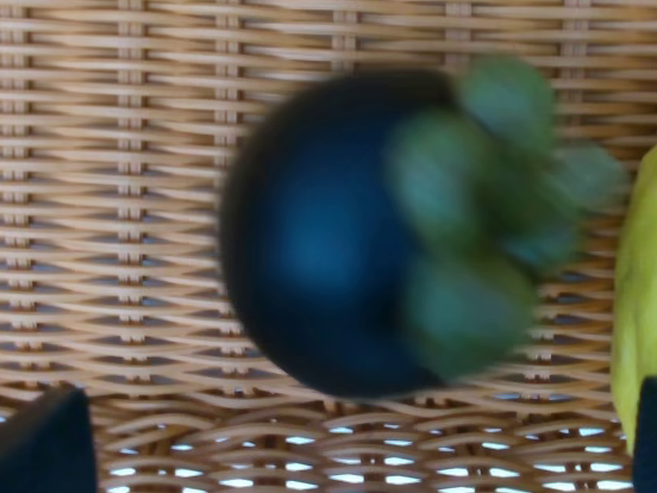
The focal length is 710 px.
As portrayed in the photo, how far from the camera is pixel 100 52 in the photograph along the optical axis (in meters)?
0.17

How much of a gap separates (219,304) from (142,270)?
22 millimetres

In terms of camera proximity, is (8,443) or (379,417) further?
(379,417)

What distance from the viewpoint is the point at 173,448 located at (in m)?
0.20

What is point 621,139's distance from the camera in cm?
18.2

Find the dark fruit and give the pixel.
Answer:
[343, 233]

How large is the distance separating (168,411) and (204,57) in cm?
9.5

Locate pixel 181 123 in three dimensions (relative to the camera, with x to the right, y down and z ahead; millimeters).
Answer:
(-37, -31, 180)

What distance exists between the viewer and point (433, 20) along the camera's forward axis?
0.17 metres

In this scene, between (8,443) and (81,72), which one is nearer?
(8,443)

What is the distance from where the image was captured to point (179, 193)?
185 mm

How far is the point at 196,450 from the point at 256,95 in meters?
0.10

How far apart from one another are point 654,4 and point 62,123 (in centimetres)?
14.8

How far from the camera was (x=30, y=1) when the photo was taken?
0.562ft

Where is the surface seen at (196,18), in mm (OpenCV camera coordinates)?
(-32, -55, 174)

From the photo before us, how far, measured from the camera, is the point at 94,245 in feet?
0.61

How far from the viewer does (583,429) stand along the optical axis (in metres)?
0.20
